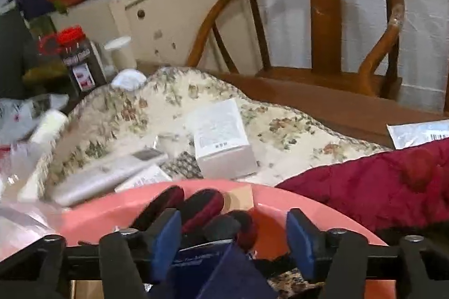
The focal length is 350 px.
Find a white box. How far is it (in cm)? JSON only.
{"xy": [223, 141], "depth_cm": 40.1}
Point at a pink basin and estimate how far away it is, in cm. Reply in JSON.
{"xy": [114, 213], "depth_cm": 25.7}
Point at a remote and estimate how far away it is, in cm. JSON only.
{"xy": [114, 174], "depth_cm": 40.1}
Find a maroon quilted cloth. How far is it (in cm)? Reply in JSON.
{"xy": [392, 185], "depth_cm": 30.1}
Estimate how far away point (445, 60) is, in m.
1.08
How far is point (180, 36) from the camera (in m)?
1.06
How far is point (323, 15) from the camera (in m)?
1.15
